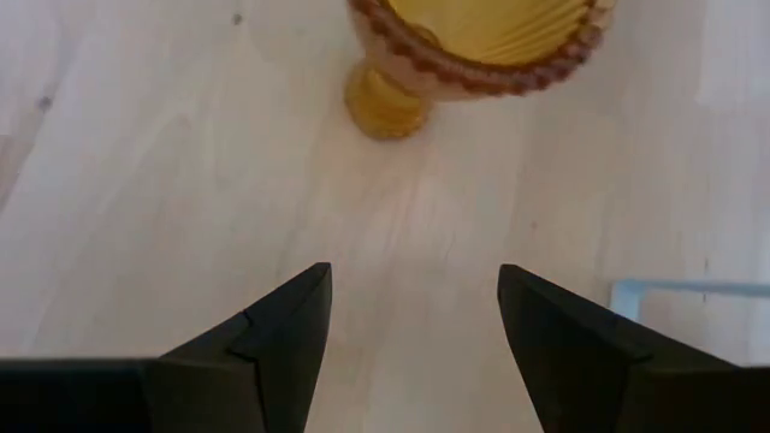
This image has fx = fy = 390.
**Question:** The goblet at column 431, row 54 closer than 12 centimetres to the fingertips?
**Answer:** yes

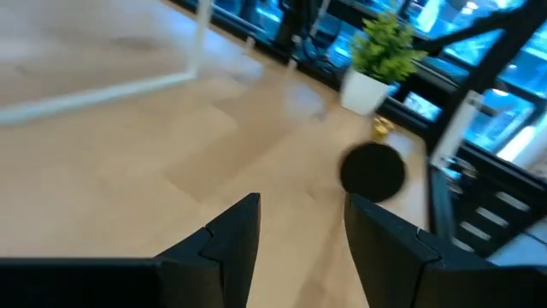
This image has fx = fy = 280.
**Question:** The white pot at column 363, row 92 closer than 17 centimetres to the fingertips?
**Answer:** no

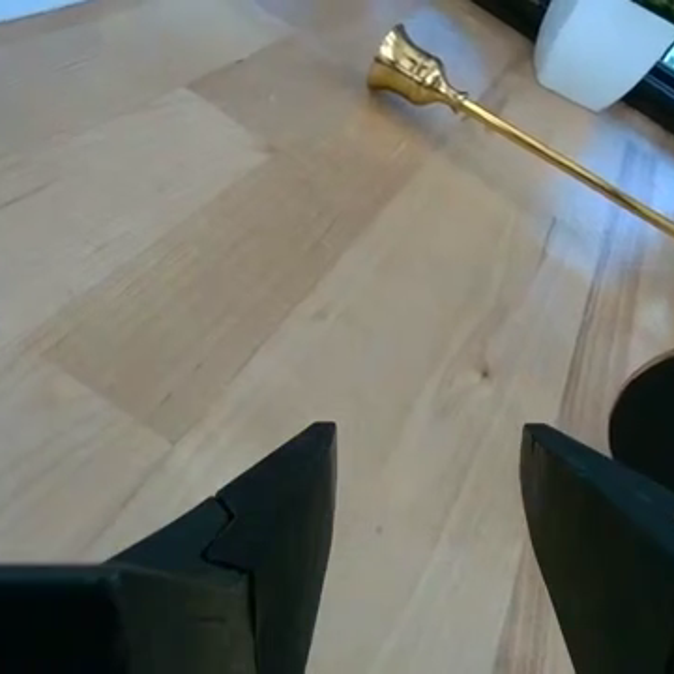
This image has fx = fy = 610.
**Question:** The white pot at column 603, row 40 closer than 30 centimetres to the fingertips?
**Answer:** no

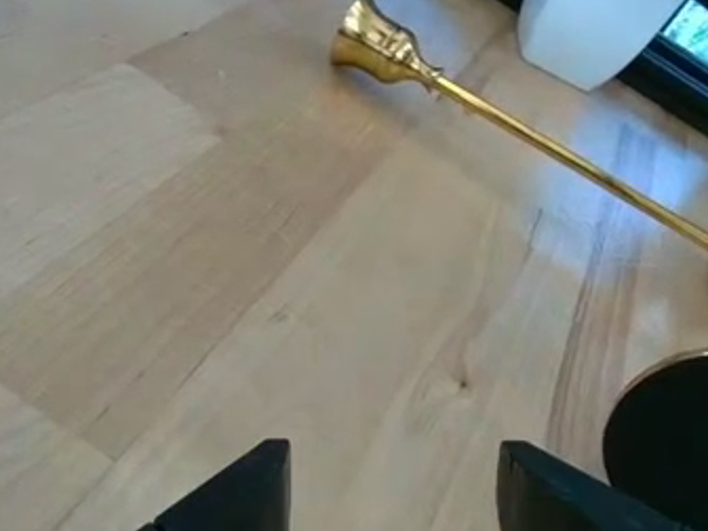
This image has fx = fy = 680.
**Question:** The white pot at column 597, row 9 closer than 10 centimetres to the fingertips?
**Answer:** no

